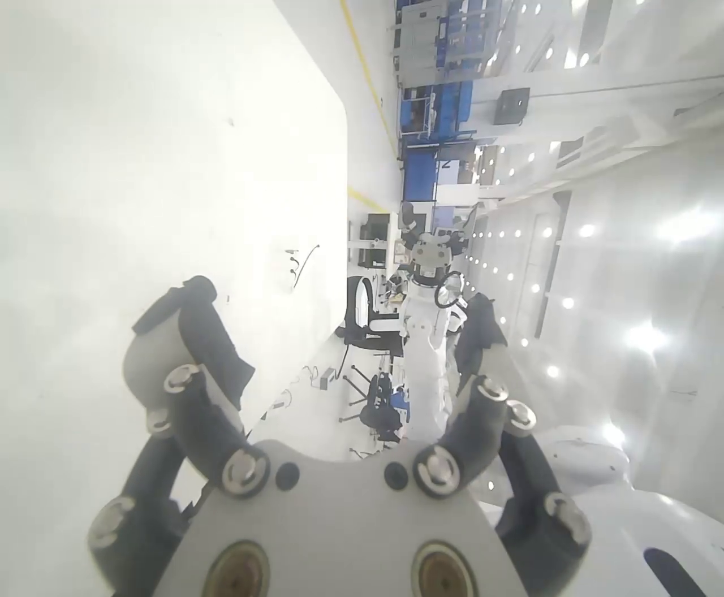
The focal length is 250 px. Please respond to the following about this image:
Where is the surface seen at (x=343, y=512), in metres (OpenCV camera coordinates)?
(-0.001, 0.043, 0.051)

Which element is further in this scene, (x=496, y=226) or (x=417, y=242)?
(x=496, y=226)

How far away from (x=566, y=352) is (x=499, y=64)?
521.4 cm

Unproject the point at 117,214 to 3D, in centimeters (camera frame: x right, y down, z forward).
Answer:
(-18.1, -6.4, 19.8)

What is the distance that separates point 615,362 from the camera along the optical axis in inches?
149.43

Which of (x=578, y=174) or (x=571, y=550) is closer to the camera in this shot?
(x=571, y=550)

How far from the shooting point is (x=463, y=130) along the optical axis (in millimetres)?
4695

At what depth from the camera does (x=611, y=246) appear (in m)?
4.046

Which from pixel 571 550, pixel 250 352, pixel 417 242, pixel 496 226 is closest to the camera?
pixel 571 550

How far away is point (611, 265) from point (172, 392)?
5.804 m

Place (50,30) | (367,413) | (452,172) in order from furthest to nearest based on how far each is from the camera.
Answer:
(452,172)
(367,413)
(50,30)

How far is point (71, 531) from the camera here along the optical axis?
0.184m

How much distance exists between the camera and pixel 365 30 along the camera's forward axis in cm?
283.8

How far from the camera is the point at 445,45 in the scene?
4.022 m

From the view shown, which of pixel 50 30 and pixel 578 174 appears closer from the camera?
pixel 50 30

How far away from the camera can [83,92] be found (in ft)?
0.570

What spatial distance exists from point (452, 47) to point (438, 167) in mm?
1762

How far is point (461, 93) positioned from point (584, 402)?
18.725ft

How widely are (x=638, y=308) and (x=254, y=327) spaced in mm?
5362

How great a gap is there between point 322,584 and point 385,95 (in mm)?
5018

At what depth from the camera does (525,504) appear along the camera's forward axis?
0.223ft

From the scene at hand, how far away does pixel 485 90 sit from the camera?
4.436 meters

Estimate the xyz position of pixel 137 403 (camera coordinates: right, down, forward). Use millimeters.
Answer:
(-186, 95, 222)
